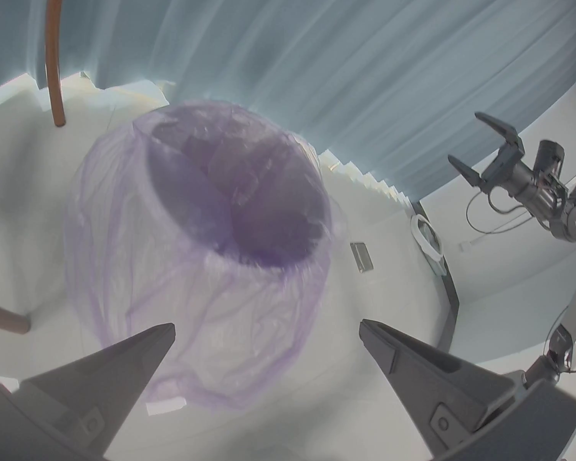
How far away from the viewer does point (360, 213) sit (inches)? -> 36.1 in
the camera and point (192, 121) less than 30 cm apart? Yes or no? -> yes
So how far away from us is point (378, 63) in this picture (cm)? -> 53.0 cm
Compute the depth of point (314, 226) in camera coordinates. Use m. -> 0.225 m
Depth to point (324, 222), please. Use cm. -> 23.3 cm
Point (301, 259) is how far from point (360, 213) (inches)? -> 31.6 in
